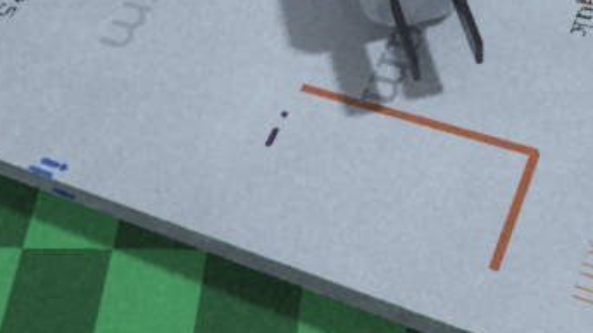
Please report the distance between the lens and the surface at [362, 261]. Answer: 150 mm
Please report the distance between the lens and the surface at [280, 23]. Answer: 181 mm
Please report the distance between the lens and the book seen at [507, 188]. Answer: 151 mm
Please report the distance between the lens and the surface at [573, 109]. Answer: 156 mm
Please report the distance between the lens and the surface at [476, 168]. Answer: 154 mm
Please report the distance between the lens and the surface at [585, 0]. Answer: 167 mm
